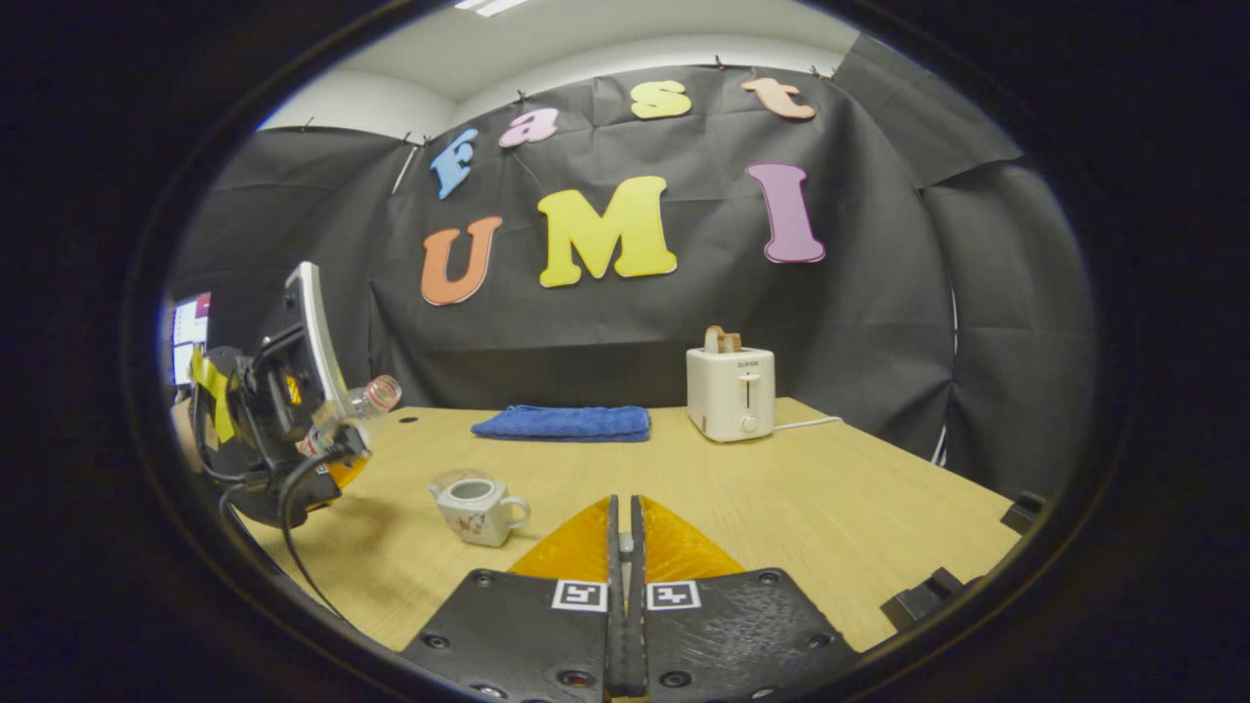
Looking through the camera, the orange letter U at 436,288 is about 86.4 cm away.
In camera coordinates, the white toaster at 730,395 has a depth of 48.0 cm.
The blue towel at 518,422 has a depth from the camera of 60.8 cm.
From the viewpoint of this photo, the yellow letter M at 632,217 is 73.1 cm away.
